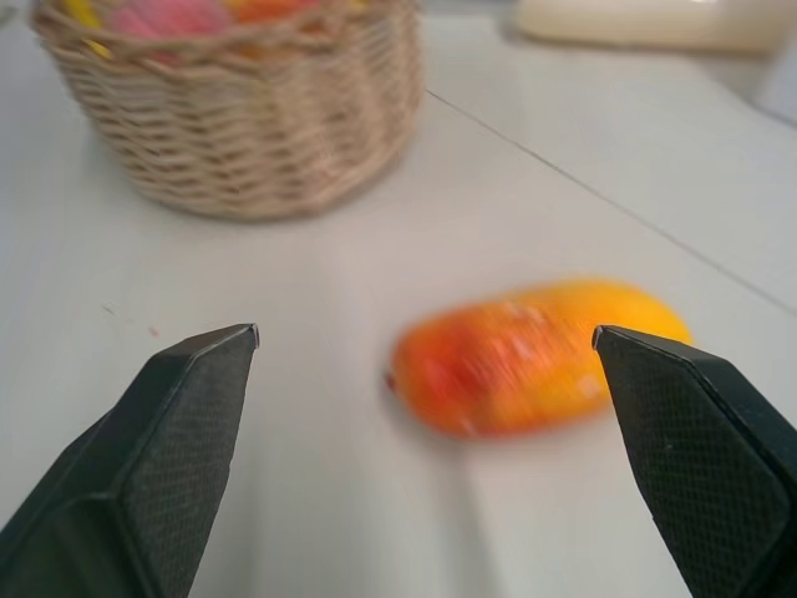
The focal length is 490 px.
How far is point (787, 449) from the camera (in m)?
0.059
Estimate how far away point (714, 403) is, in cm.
6.7
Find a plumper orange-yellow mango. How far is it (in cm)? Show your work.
Position in the image: (502, 366)
Edge pixels: (401, 397), (678, 317)
Size in pixels = √((678 − 401)² + (397 − 317)²) = 288 px
Real size ≈ 10.8 cm
Depth = focal length × real size / size in pixels = 490 × 10.8 / 288 = 18.4 cm
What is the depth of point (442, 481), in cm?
18.6
